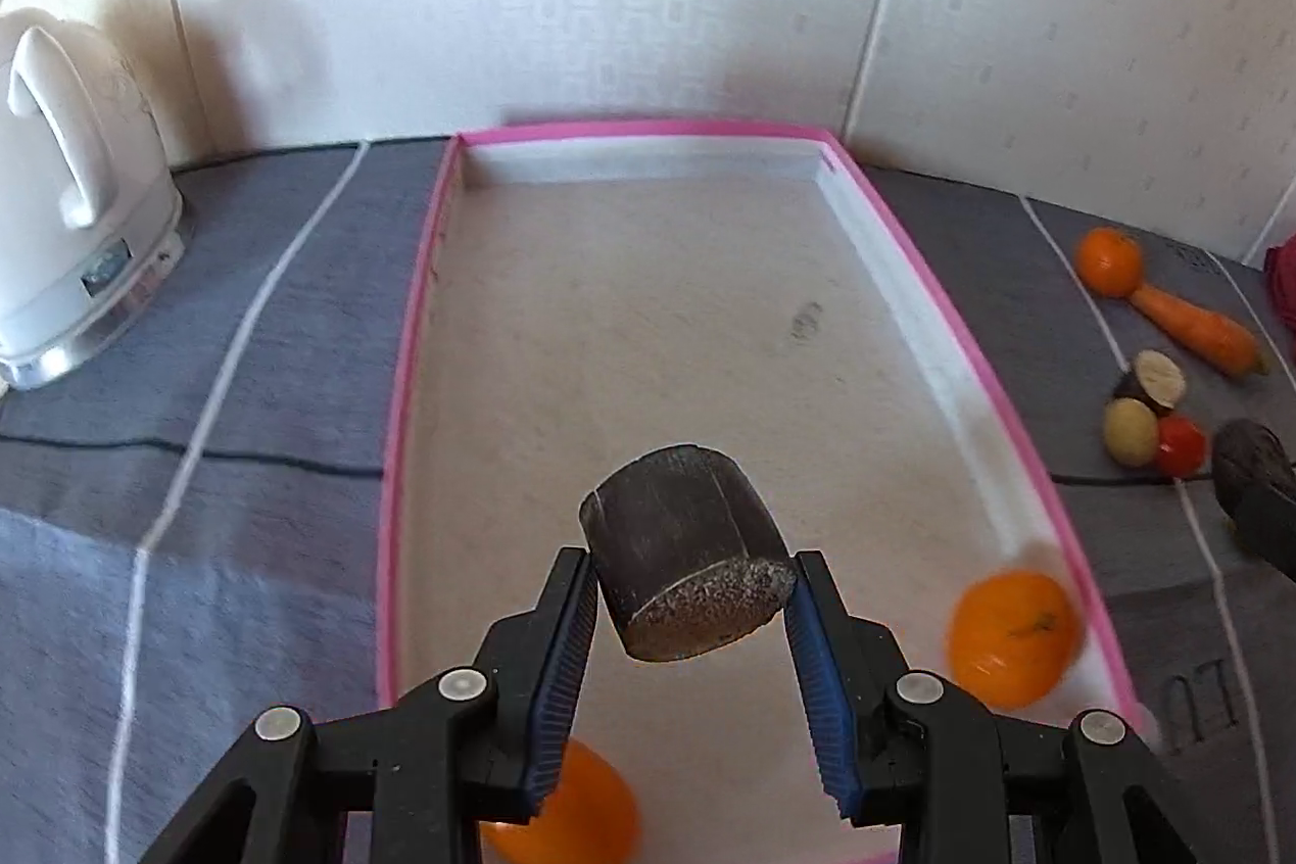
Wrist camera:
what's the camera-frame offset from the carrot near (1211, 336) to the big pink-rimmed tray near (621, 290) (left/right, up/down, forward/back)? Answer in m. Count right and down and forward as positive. (-0.316, -0.008, -0.014)
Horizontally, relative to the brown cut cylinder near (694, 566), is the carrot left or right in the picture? right
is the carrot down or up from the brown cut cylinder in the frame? up
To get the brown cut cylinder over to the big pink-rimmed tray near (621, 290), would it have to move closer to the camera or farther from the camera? farther
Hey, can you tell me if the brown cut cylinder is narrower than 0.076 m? Yes.
